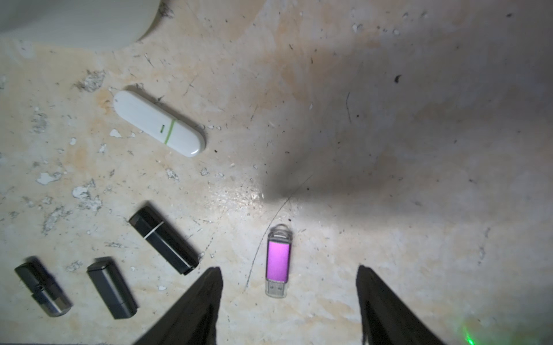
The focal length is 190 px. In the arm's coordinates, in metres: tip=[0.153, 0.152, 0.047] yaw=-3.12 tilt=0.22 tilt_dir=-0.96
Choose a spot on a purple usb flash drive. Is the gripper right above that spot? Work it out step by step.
Purple usb flash drive: pixel (279, 239)
Spot straight below the gripper: (288, 229)
Gap right in the image ≈ -0.006 m
Gap up in the image ≈ -0.006 m
Image right, in the arm's axes = (cos(yaw), sin(yaw)) = (cos(-3.12), sin(-3.12)) = (-1.000, -0.022)
Image up, in the arm's axes = (-sin(yaw), cos(yaw)) = (0.022, -1.000)
Move = gap right × image right + gap up × image up = -0.006 × (-1.000, -0.022) + (-0.006) × (0.022, -1.000) = (0.006, 0.006) m
Target = tip + move = (0.153, 0.152) + (0.006, 0.006) = (0.159, 0.158) m
Distance to move = √(0.006² + 0.006²) = 0.008 m
Lined up (within 0.02 m)? 0.008 < 0.02, so yes
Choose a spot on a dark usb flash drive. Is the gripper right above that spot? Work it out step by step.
Dark usb flash drive: pixel (104, 274)
Spot straight below the gripper: (288, 229)
Gap right in the image ≈ -0.149 m
Gap up in the image ≈ -0.048 m
Image right, in the arm's axes = (cos(yaw), sin(yaw)) = (cos(-3.12), sin(-3.12)) = (-1.000, -0.022)
Image up, in the arm's axes = (-sin(yaw), cos(yaw)) = (0.022, -1.000)
Move = gap right × image right + gap up × image up = -0.149 × (-1.000, -0.022) + (-0.048) × (0.022, -1.000) = (0.148, 0.051) m
Target = tip + move = (0.153, 0.152) + (0.148, 0.051) = (0.301, 0.203) m
Distance to move = √(0.148² + 0.051²) = 0.157 m
Lined up (within 0.02 m)? 0.157 ≥ 0.02, so no
